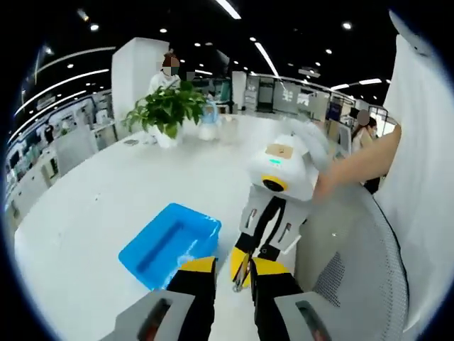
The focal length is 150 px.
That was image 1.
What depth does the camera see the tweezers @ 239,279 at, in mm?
Roughly 166 mm.

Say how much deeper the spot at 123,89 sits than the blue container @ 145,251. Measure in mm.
My estimate is 1664 mm.

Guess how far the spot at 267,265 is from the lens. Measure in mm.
Approximately 90 mm.

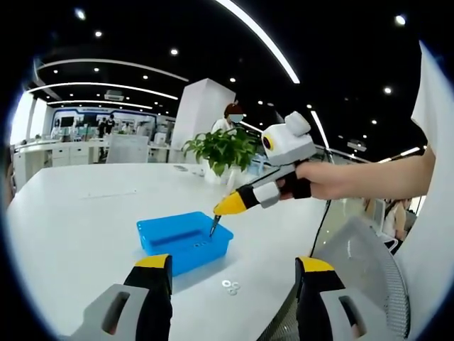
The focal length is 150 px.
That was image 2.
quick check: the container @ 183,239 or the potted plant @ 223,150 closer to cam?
The container is nearer.

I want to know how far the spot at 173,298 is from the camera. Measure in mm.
Roughly 167 mm from the viewpoint.

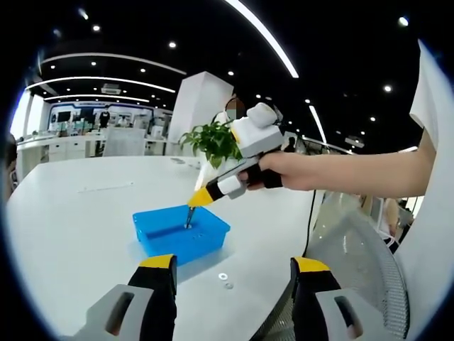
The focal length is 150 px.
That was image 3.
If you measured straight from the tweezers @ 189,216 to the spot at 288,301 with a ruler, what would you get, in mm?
Approximately 233 mm.

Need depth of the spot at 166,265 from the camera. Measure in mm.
That's 83 mm.

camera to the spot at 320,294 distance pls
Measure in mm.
Around 50 mm.

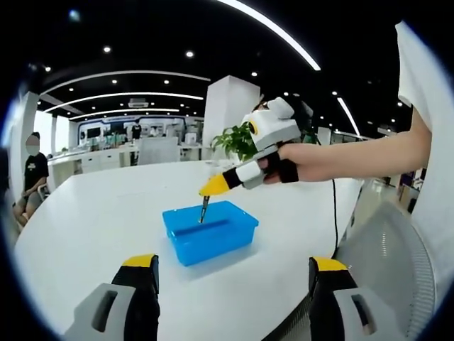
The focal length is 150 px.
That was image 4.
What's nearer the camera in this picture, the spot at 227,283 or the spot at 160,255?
The spot at 227,283, by the look of it.

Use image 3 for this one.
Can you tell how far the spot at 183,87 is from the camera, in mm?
The camera is 3028 mm from the spot at 183,87.

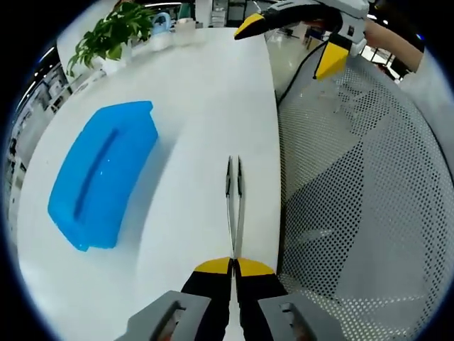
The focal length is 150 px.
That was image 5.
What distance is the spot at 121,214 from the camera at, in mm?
Roughly 127 mm from the viewpoint.

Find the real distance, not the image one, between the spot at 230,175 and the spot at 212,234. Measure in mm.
It's about 64 mm.

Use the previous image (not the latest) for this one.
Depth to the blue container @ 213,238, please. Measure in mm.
236 mm from the camera.

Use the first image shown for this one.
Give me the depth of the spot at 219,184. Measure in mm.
I'd estimate 455 mm.

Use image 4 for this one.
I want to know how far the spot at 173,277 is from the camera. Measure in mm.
I'd estimate 194 mm.

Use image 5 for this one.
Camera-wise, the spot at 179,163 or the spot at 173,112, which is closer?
Going with the spot at 179,163.

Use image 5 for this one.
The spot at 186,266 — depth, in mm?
It's roughly 120 mm from the lens.

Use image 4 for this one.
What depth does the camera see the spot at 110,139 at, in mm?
About 3594 mm from the camera.

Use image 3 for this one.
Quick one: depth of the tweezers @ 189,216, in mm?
That's 256 mm.

